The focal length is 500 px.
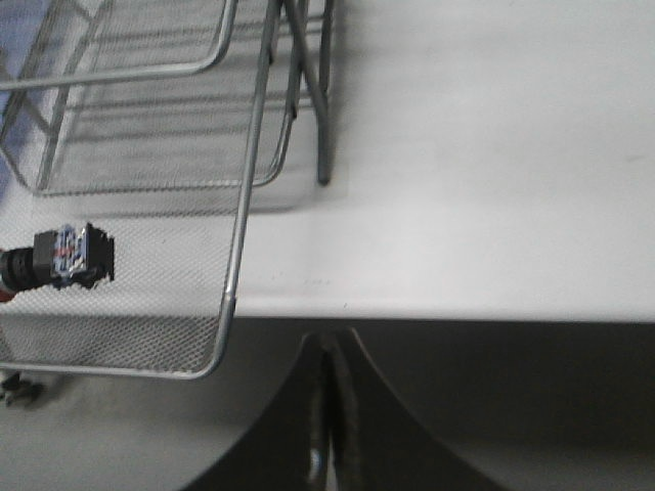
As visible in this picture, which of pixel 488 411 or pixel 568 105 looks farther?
pixel 488 411

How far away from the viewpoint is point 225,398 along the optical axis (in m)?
1.145

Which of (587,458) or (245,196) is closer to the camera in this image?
(245,196)

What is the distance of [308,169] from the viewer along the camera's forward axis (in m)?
0.443

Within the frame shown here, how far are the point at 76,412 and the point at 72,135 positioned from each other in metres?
0.954

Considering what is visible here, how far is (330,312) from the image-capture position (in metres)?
0.387

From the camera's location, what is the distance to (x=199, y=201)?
17.87 inches

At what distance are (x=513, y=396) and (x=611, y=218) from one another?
2.436 ft

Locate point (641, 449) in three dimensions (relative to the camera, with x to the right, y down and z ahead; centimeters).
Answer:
(57.7, 39.3, 92.3)

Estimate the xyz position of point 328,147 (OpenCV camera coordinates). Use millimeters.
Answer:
(3, -75, 441)

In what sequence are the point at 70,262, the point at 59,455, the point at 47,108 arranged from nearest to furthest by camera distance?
1. the point at 70,262
2. the point at 47,108
3. the point at 59,455

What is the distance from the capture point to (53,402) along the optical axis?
1242 millimetres

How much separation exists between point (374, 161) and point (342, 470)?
1.197 ft

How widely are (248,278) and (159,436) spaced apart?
90.7 cm

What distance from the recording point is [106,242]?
1.013ft

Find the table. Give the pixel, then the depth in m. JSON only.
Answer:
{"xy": [490, 185], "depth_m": 0.400}

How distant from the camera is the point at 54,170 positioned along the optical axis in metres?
0.488

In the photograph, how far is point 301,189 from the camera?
0.435 metres
